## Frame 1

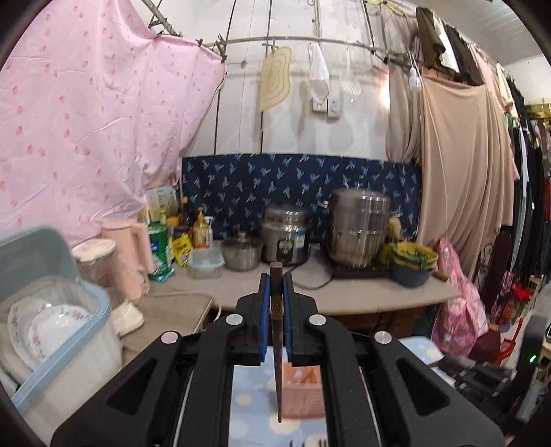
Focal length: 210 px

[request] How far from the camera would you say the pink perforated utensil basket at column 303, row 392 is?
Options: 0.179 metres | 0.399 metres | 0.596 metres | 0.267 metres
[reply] 0.267 metres
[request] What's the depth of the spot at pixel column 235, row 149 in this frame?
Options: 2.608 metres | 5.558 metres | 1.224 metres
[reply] 1.224 metres
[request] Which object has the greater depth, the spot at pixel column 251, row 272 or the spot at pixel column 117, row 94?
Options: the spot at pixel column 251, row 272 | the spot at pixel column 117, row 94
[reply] the spot at pixel column 251, row 272
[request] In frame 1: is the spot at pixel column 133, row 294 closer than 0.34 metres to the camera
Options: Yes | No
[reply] No
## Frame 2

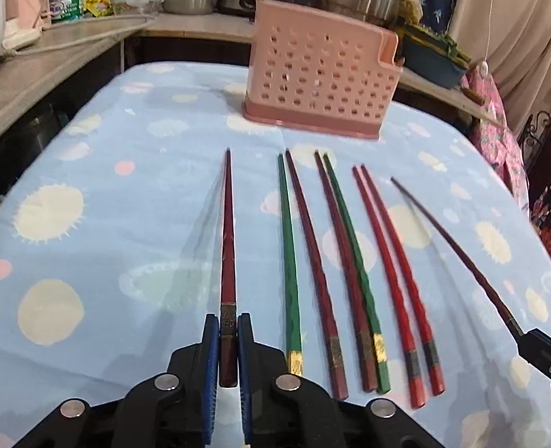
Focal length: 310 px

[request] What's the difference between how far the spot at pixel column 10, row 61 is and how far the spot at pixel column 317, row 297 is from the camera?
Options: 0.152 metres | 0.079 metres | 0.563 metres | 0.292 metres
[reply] 0.079 metres
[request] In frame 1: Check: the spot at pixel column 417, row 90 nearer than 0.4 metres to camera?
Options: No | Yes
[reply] No
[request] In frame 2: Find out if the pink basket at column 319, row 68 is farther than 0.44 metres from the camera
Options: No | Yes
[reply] No
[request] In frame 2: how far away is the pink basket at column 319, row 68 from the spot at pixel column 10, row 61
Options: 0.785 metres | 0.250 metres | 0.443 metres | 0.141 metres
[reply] 0.443 metres
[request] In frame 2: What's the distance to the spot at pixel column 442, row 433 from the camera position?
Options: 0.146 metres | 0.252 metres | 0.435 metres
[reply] 0.146 metres
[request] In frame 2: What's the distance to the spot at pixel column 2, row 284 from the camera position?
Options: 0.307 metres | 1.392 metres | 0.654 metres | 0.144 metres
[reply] 0.144 metres
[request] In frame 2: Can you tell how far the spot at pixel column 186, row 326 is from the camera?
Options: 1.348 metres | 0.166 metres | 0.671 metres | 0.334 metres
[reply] 0.166 metres
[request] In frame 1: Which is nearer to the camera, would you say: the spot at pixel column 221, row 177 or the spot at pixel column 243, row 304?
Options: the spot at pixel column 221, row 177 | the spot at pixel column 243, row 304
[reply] the spot at pixel column 243, row 304
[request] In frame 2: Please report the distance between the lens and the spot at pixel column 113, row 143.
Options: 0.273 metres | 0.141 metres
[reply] 0.273 metres
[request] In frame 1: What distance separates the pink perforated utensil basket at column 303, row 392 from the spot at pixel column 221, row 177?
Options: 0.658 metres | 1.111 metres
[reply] 1.111 metres
